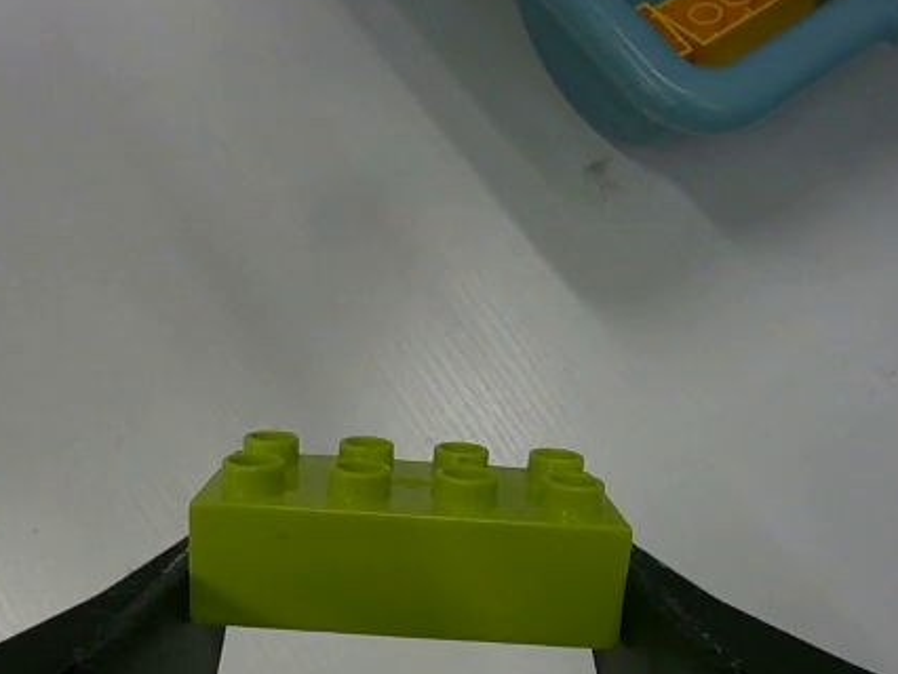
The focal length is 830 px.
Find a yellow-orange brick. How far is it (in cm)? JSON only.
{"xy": [728, 7], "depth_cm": 33.4}
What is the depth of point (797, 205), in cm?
34.2
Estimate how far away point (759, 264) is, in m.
0.335
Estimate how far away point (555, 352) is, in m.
0.326
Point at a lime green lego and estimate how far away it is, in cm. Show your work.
Location: (401, 554)
Opposite edges: (188, 524), (632, 553)
Size in the image = sqrt((632 - 188)**2 + (553 - 524)**2) = 445 px
Real size ~ 6.4 cm
Distance from the camera = focal length * real size / size in the image = 830 * 6.4 / 445 = 11.9 cm
